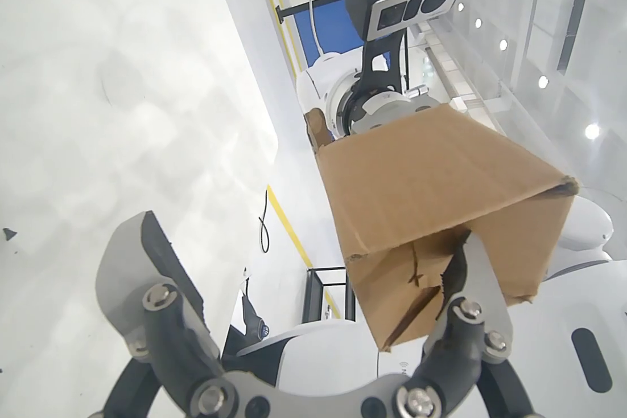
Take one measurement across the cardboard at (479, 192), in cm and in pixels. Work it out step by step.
Actual span ≈ 8.1 cm
Opposite edges: (337, 233), (557, 170)
Span in pixels = √((557 − 337)² + (233 − 170)²) = 229 px
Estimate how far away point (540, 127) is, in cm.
443.2
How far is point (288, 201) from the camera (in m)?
2.31
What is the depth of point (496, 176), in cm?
9.9
